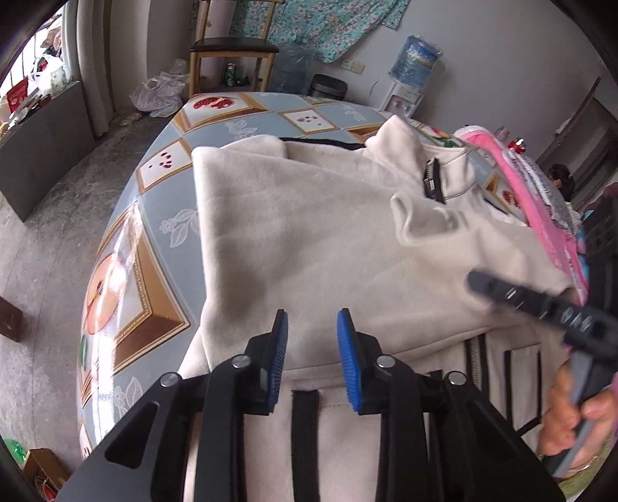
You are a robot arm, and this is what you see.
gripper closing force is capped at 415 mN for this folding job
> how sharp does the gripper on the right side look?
blurry, especially its tips
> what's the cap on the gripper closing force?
415 mN
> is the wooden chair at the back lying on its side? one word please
no
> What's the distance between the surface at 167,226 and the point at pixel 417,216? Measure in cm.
21.3
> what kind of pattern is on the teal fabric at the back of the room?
it has a floral-looking print in mixed colours.
